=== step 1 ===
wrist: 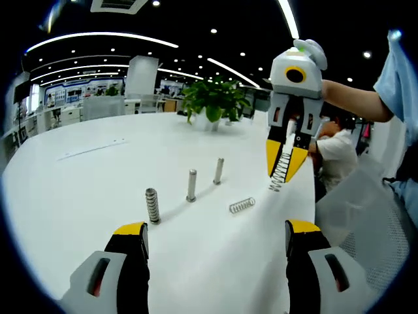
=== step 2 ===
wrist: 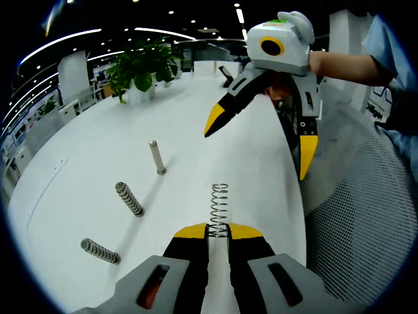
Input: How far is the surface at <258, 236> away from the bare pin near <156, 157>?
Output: 17.7 centimeters.
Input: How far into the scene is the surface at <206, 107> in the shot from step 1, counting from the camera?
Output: 65.1 centimeters.
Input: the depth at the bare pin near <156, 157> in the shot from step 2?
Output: 19.8 centimeters.
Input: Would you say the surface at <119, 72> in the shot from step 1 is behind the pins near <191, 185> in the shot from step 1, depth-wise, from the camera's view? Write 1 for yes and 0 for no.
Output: 1
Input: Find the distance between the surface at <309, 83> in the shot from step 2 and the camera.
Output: 12.2 centimeters.
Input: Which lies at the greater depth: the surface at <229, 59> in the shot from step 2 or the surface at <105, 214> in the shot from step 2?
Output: The surface at <229, 59> in the shot from step 2.
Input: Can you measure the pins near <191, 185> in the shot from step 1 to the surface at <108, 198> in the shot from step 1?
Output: 15.8 centimeters.
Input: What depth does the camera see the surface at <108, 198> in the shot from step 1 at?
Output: 18.7 centimeters.
